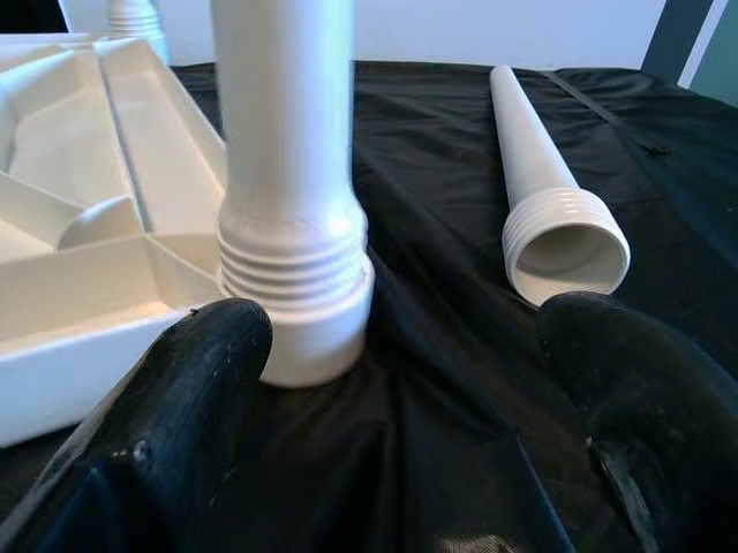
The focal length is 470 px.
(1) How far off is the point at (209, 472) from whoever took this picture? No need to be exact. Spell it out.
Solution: seven centimetres
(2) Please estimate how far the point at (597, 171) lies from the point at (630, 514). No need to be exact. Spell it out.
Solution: thirty-one centimetres
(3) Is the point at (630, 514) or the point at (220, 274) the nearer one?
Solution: the point at (630, 514)
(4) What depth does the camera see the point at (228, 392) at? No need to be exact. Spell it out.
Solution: seven centimetres
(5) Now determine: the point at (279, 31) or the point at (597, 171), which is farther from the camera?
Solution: the point at (597, 171)
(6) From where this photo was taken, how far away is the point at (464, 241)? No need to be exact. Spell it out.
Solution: twenty-three centimetres
